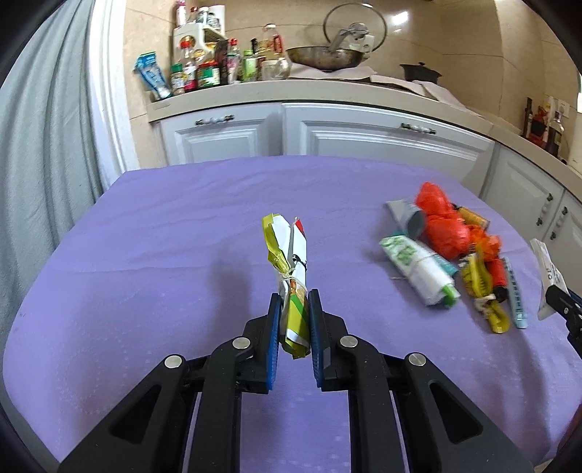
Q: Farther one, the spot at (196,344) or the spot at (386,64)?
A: That would be the spot at (386,64).
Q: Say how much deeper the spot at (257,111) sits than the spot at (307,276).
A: That's about 34.8 cm.
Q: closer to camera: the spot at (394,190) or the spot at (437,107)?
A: the spot at (394,190)
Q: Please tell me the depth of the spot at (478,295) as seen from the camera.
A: Estimated at 14.8 cm.
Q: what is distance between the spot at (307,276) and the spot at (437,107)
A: Around 70.1 cm, point to point.
